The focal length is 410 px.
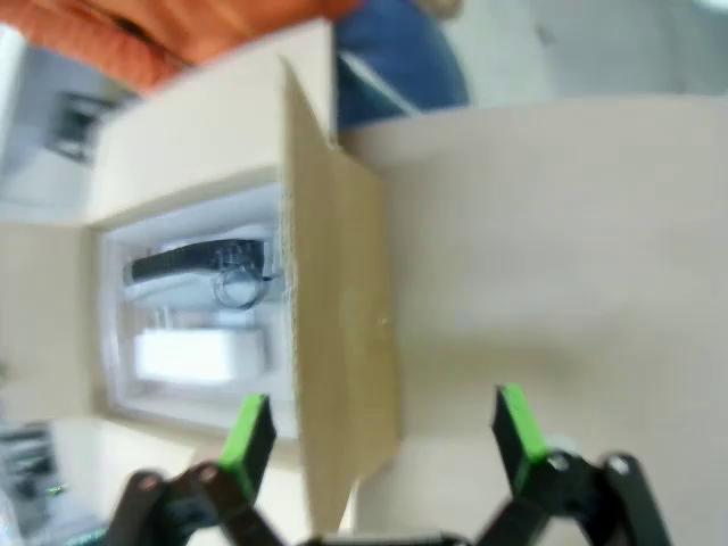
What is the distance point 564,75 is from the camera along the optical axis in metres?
1.080

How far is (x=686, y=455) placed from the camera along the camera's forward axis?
0.261 meters

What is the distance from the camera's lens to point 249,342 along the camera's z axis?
41.5 centimetres

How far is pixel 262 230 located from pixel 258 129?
139 millimetres

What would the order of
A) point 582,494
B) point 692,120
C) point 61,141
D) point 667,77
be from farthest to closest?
point 61,141 → point 667,77 → point 692,120 → point 582,494

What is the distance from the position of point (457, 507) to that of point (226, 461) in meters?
0.327

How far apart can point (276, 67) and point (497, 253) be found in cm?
25.8

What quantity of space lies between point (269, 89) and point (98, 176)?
294 millimetres

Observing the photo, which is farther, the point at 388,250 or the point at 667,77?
the point at 667,77

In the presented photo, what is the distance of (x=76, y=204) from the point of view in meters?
2.208

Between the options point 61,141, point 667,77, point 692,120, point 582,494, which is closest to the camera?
point 582,494

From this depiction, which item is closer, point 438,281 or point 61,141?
point 438,281

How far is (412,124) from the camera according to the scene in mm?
381

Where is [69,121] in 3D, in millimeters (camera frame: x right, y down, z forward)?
(-1424, -773, 1522)

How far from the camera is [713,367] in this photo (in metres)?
0.258

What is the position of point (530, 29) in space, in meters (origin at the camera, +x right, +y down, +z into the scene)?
(0.554, -0.845, 1.123)

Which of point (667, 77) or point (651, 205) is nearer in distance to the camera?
point (651, 205)

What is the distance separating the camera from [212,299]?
1.483 feet

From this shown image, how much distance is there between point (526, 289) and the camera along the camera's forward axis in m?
0.334

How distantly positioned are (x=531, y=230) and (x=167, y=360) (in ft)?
1.294

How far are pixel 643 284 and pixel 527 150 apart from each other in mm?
155

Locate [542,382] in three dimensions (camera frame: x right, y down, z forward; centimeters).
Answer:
(15.2, 8.7, 32.5)

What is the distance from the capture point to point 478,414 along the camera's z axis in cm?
34.7
